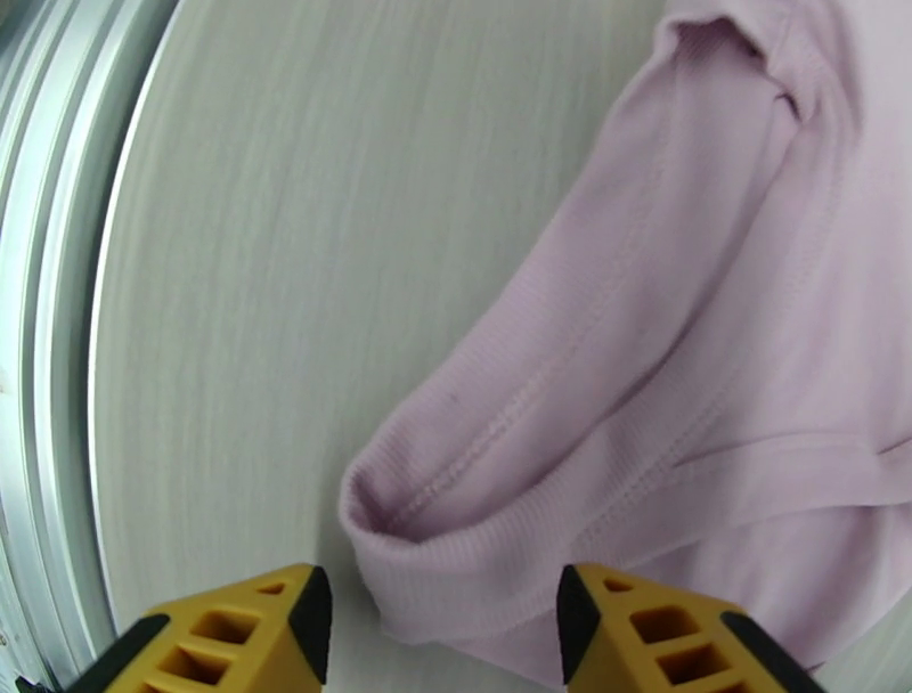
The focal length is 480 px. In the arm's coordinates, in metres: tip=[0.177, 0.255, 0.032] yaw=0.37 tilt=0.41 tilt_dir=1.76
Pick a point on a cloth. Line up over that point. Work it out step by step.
Cloth: at (676, 405)
Spot straight below the gripper: (455, 548)
Error right in the image ≈ 0.060 m
Error up in the image ≈ 0.033 m
Image right, in the arm's axes = (cos(yaw), sin(yaw)) = (cos(0.37), sin(0.37)) = (0.932, 0.362)
Image up, in the arm's axes = (-sin(yaw), cos(yaw)) = (-0.362, 0.932)
Move = error right * image right + error up * image up = 0.060 * (0.932, 0.362) + 0.033 * (-0.362, 0.932) = (0.044, 0.052) m
Goal = tip + move = (0.177, 0.255) + (0.044, 0.052) = (0.221, 0.307) m
Length of the move = sqrt(0.044^2 + 0.052^2) = 0.068 m
Lined up before the move (within 0.02 m)? 0.068 >= 0.02, so no
